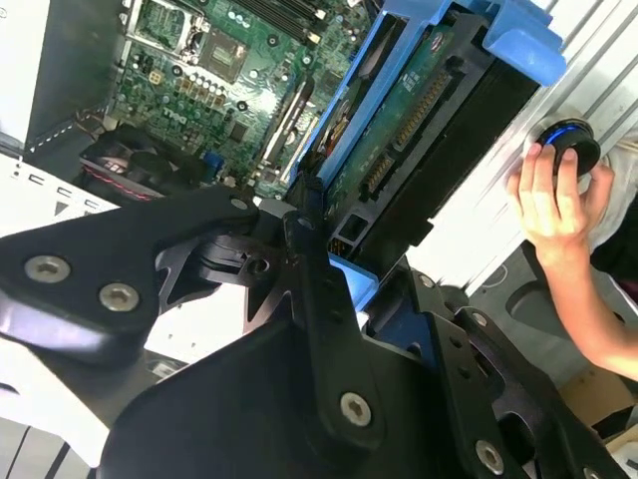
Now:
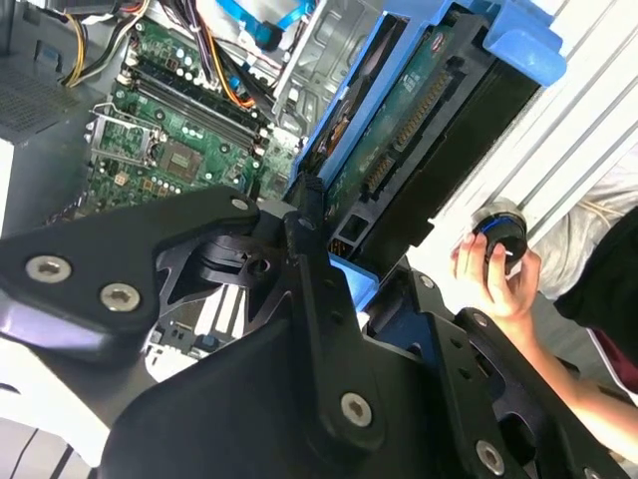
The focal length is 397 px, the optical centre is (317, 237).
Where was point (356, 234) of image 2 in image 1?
moved
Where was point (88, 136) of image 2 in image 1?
[124, 16]
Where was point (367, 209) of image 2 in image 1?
moved
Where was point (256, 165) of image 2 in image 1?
[307, 60]
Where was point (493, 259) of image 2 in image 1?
[564, 167]
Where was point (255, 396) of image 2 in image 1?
on the gripper
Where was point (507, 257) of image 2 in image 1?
[579, 165]
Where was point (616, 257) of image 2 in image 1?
out of view
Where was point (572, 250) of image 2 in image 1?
[613, 195]
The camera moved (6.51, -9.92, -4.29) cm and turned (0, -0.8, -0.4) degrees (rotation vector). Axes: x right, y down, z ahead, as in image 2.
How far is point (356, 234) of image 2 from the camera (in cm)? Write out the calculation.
Same point in image 1: it moved, so can't triangulate
Depth ≈ 12.8 cm
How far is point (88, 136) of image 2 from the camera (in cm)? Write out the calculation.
Same point in image 1: (124, 16)
Lens distortion: small
Corrected for the turn = (124, 16) rotated by (0, 0.8, 0.4) degrees = (132, 16)
Parallax in y = 16 − 136 = -120 px
Pixels from centre = 16 − 237 = -221 px
Depth = (focal length × move down − pixels from centre × move ahead) / parallax = (397 × (-9.92) − (-221) × (-4.29)) / (-120) = (-3938.24 − 948.09) / (-120) = -4886.33 / (-120) = 40.7 cm
